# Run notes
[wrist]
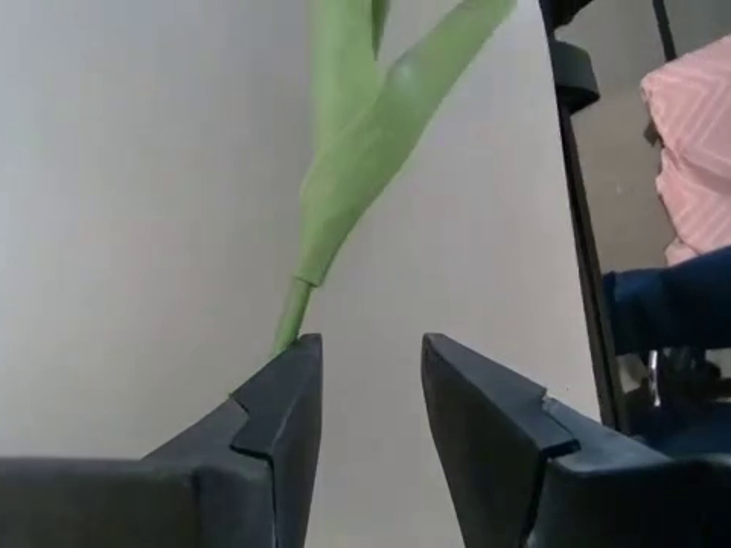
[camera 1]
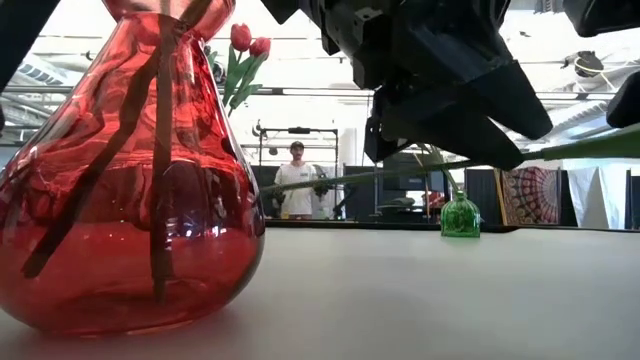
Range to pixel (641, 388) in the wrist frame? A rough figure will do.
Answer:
133 centimeters
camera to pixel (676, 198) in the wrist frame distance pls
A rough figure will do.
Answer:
182 centimeters
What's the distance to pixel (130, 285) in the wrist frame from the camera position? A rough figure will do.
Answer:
14 centimeters
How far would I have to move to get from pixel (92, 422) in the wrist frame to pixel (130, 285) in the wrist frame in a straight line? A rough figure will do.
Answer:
4 centimeters
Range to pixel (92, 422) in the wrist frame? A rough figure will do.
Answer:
13 centimeters
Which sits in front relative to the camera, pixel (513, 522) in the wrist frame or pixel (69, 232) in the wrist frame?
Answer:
Pixel (513, 522) in the wrist frame
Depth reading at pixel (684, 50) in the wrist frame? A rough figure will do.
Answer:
214 centimeters
